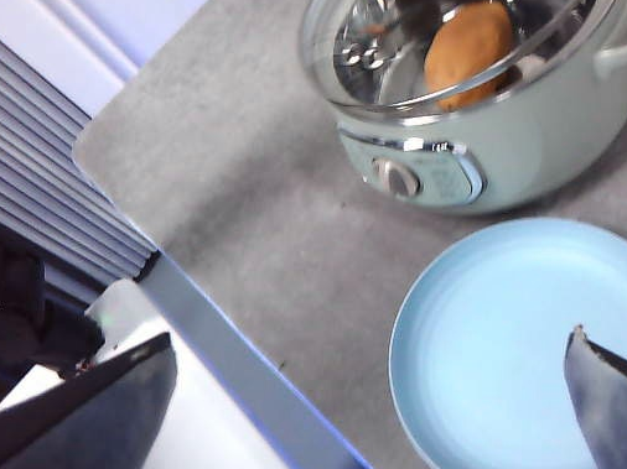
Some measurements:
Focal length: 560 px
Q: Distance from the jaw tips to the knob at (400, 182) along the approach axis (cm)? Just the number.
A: 29
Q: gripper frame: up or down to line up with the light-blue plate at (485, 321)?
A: down
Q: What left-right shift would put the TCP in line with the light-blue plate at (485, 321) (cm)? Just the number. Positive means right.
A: 9
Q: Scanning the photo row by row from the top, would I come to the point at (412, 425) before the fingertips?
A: no
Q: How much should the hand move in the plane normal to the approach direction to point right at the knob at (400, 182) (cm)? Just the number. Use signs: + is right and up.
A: [2, -4]
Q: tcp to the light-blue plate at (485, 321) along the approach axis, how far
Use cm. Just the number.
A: 25
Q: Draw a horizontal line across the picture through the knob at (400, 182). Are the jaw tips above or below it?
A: below
